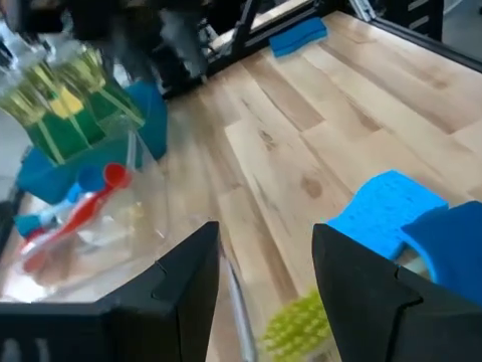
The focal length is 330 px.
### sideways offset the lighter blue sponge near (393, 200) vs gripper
Right 5.2 in.

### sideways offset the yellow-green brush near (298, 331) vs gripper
Right 1.2 in.

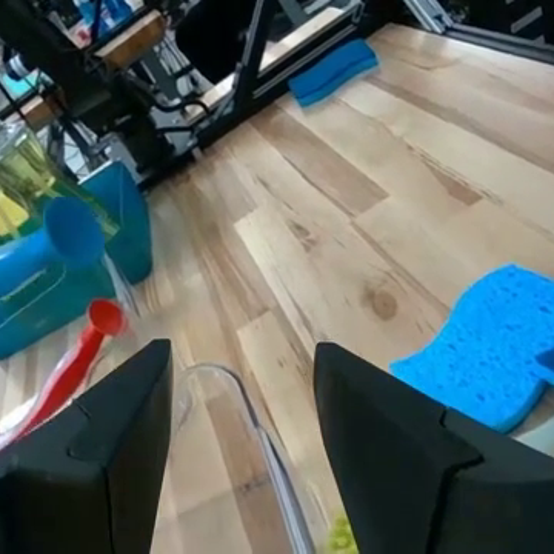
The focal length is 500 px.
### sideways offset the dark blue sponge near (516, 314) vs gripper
Right 6.8 in.

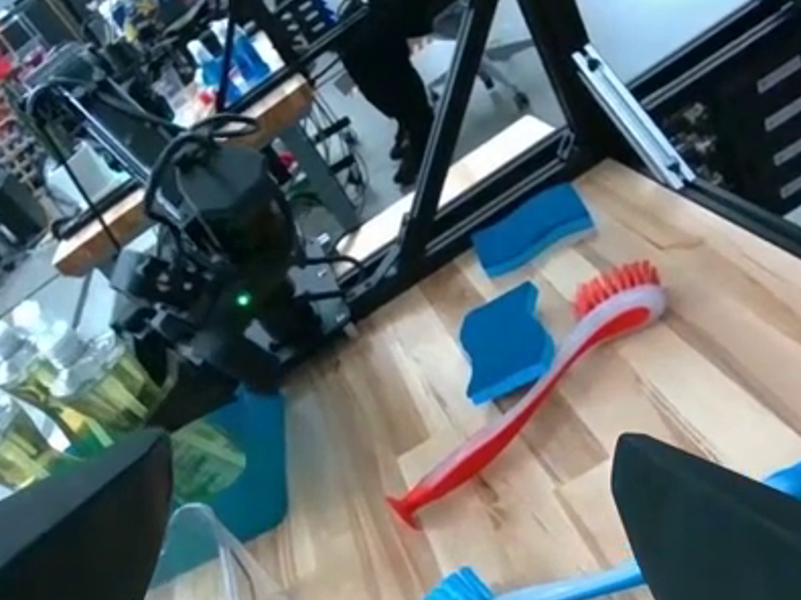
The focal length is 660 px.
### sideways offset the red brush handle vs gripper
Right 2.4 in.

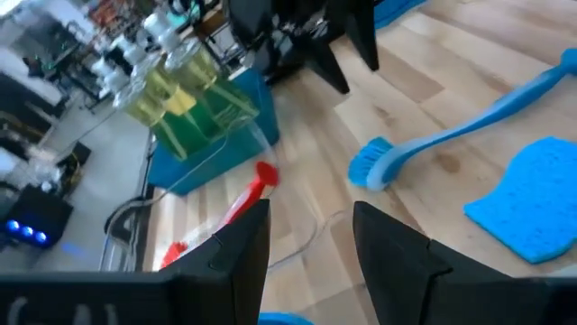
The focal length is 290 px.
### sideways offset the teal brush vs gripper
Right 3.7 in.

